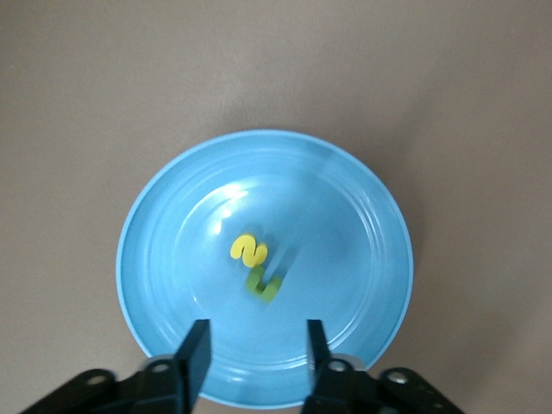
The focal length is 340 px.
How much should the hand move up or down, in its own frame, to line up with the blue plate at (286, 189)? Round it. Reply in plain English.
I'd say 7 cm up.
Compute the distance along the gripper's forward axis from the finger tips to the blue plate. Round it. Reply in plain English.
Approx. 7 cm.
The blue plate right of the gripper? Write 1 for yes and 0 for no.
1
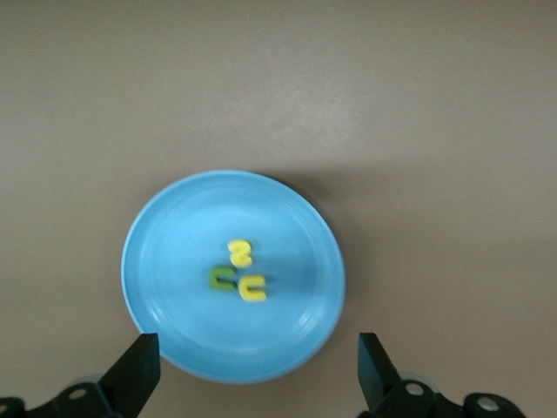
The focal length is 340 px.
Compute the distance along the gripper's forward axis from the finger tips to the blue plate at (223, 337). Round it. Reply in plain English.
Approx. 15 cm.
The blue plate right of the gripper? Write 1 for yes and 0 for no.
0
